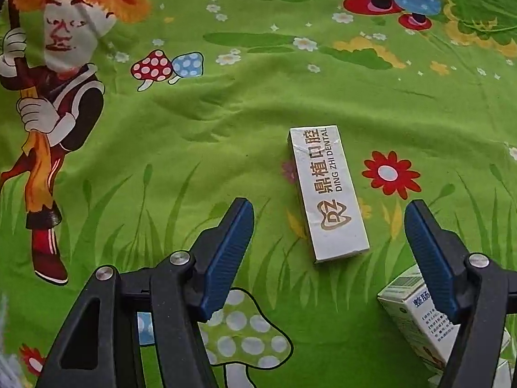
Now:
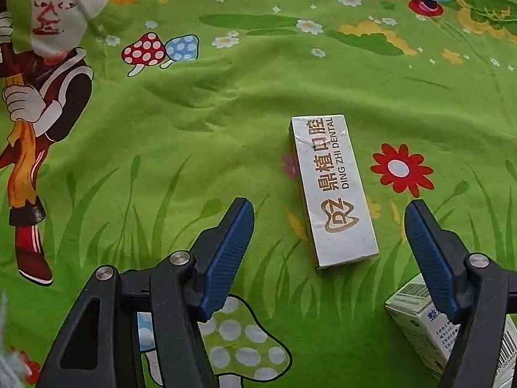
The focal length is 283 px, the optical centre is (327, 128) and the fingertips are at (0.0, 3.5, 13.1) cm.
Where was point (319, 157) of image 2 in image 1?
[314, 164]
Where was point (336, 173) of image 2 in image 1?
[331, 177]
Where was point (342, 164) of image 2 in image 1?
[335, 169]
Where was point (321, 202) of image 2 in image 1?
[317, 203]
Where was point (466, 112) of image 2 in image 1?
[453, 121]
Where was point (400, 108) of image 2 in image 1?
[391, 118]
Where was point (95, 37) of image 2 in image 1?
[106, 53]
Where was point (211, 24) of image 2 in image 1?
[213, 42]
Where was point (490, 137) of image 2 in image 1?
[477, 143]
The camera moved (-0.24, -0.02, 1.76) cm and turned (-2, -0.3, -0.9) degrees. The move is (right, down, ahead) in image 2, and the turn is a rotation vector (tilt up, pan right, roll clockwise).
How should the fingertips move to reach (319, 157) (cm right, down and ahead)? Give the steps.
Match in image 1: (314, 164)
Lens distortion: small
With the camera's turn undone = (314, 164) rotated by (2, 0.3, 0.9) degrees = (315, 154)
Disparity in x = 315 - 319 = -4 px, too small to triangulate
Depth ≈ 14.2 cm
Right of the camera = (x - centre x) * depth / focal length = (319 - 327) * 14.2 / 283 = -0.4 cm
Down from the camera = (y - centre y) * depth / focal length = (157 - 128) * 14.2 / 283 = 1.5 cm
Offset = (right, down, depth) - fingertips = (-0.4, 1.5, 14.2) - (0.0, 3.5, 13.1) = (-0.4, -2.0, 1.1) cm
Is that point where the fingertips would close? no
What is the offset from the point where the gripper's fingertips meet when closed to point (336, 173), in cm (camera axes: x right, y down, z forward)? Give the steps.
Match in image 1: (331, 177)
Lens distortion: small
With the camera's turn undone = (331, 177) rotated by (2, 0.3, 0.9) degrees = (332, 167)
Disparity in y = 167 - 173 = -6 px, too small to triangulate
Depth ≈ 13.9 cm
Right of the camera = (x - centre x) * depth / focal length = (336 - 327) * 13.9 / 283 = 0.4 cm
Down from the camera = (y - centre y) * depth / focal length = (173 - 128) * 13.9 / 283 = 2.2 cm
Offset = (right, down, depth) - fingertips = (0.4, 2.2, 13.9) - (0.0, 3.5, 13.1) = (0.4, -1.3, 0.8) cm
Is that point where the fingertips would close? maybe
